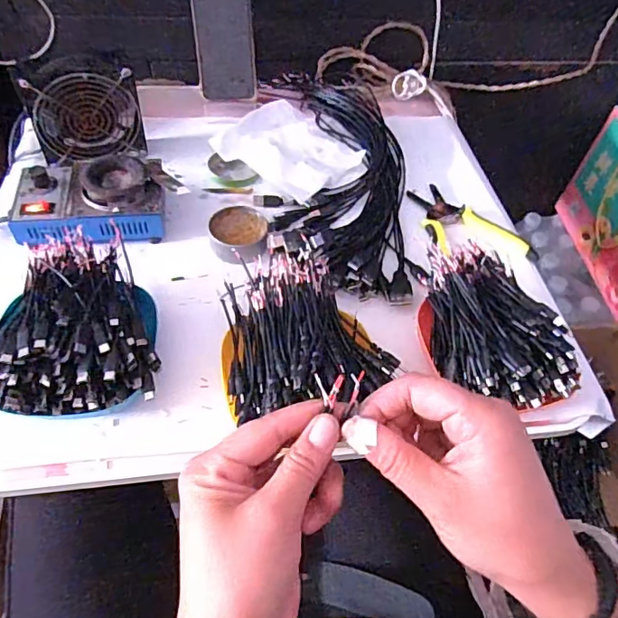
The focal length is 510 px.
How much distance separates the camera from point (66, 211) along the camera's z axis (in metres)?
0.527

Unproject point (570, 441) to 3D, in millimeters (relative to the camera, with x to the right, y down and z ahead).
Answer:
(349, 177, 687)

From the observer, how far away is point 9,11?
662mm

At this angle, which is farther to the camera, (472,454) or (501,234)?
(501,234)

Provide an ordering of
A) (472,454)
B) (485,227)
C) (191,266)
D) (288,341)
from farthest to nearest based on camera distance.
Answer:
1. (485,227)
2. (191,266)
3. (288,341)
4. (472,454)

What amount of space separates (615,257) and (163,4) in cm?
84.4

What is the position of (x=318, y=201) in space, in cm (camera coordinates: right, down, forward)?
(1.1, -12.8, 61.4)

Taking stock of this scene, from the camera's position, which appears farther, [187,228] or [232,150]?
[232,150]

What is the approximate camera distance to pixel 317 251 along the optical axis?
52.7cm

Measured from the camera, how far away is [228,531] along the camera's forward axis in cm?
23.1

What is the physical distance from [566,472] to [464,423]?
526 millimetres

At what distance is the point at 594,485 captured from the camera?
671 mm

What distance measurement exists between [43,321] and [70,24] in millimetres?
498

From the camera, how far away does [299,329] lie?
437 millimetres

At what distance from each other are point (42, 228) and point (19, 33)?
34.9 centimetres

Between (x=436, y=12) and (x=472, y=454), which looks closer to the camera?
(x=472, y=454)

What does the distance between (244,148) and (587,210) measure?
0.697 m

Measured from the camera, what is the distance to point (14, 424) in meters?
0.434

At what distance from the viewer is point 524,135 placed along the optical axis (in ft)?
3.370

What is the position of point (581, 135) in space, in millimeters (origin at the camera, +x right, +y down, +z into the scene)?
(525, -335, 992)

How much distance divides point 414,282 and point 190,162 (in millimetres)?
317

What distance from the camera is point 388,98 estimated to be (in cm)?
76.4

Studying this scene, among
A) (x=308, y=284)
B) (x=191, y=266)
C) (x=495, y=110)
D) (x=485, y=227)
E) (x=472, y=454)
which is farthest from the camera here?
(x=495, y=110)
